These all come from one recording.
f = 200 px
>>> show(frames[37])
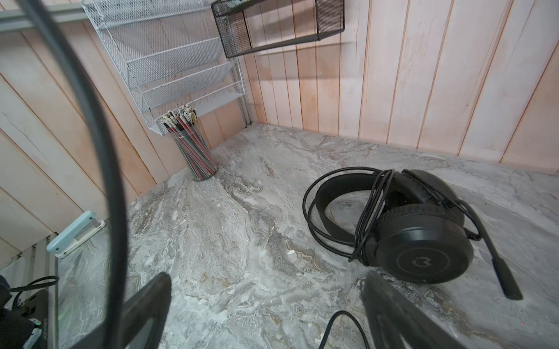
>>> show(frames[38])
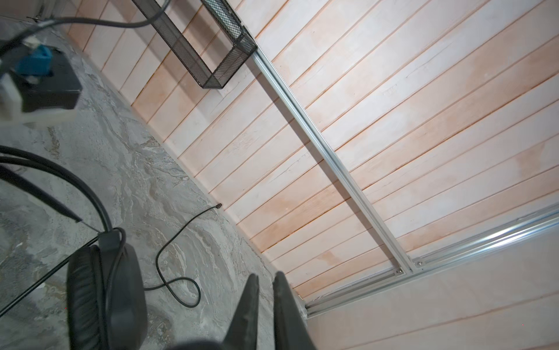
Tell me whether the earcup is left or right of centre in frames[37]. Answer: right
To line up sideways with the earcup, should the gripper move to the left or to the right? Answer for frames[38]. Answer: left
